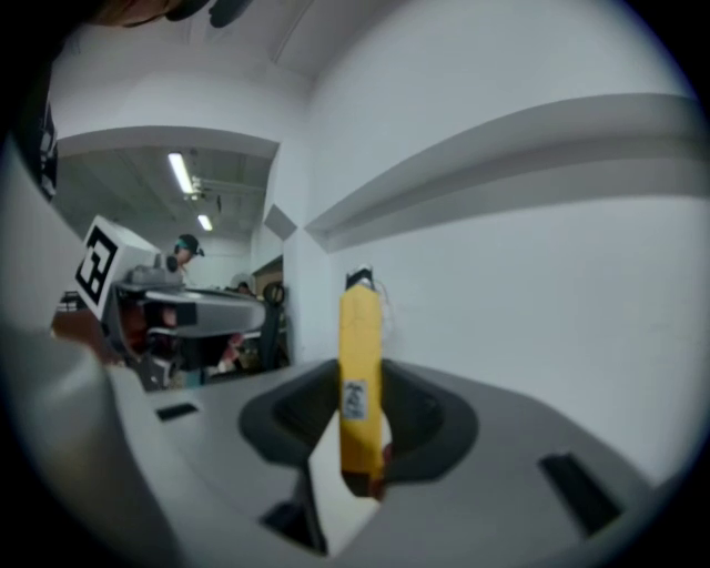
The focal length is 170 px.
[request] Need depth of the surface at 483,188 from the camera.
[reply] approx. 33.8 cm
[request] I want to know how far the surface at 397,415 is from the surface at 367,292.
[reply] approx. 8.6 cm
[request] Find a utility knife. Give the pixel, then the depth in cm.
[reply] 359,355, 10.8 cm
